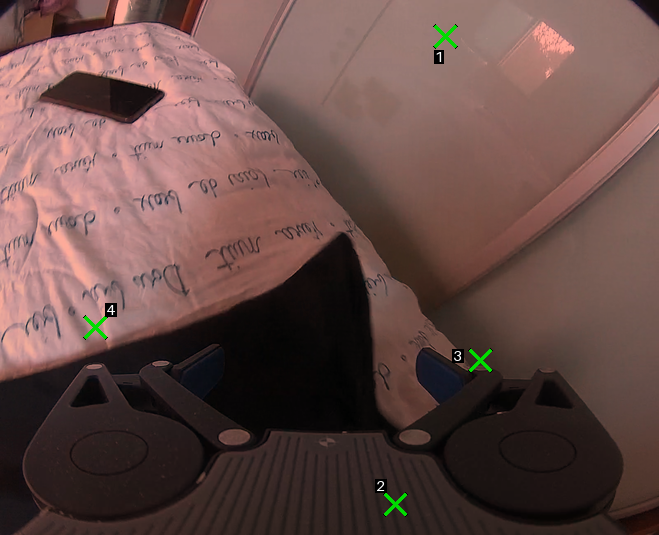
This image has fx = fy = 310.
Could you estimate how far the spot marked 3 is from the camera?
I'd say 20.5 inches.
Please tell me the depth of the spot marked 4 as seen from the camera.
Estimated at 5.3 inches.
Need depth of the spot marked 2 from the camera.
Looks like 1.7 inches.
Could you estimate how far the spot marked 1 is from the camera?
It's roughly 13.6 inches from the lens.
